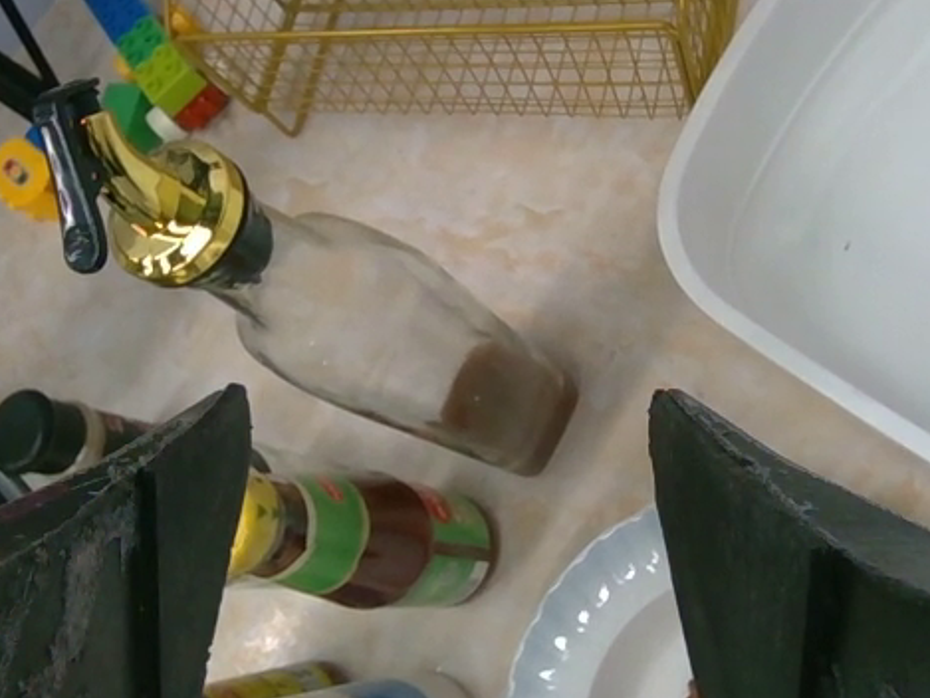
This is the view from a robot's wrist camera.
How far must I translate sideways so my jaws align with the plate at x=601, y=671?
right 58 mm
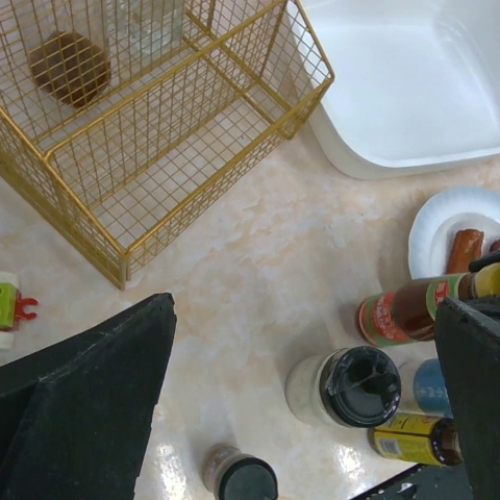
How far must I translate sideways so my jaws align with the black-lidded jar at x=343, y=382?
right 33 mm
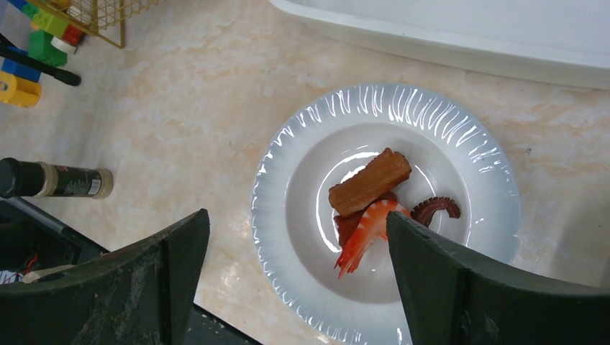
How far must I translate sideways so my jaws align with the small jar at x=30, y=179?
left 275 mm
